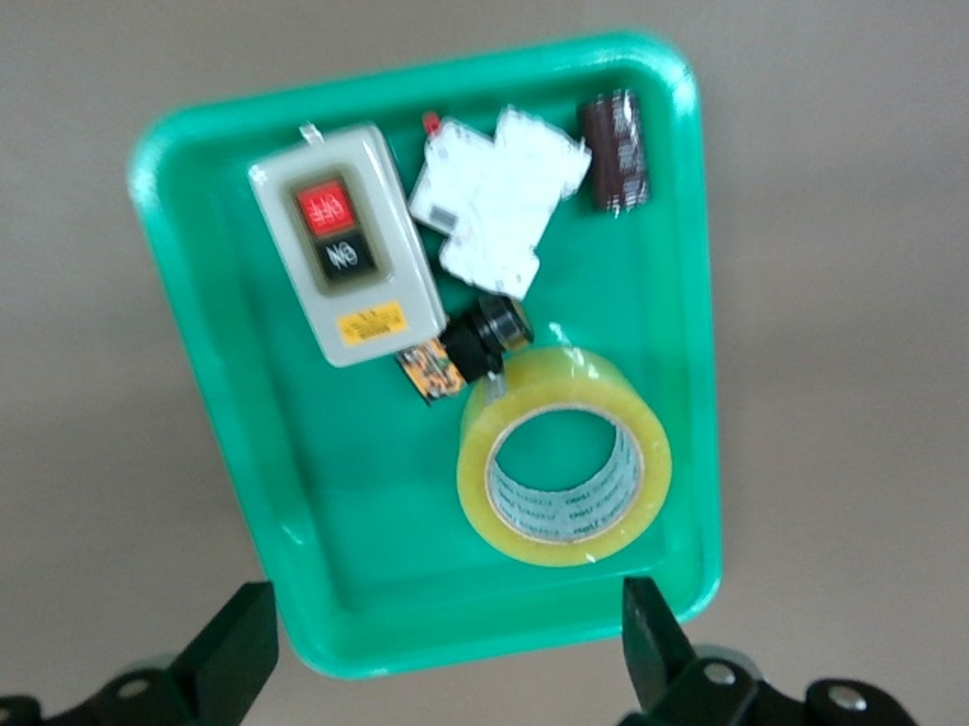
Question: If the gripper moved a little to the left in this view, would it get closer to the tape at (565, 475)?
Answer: No.

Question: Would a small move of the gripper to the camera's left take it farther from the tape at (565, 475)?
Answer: Yes.

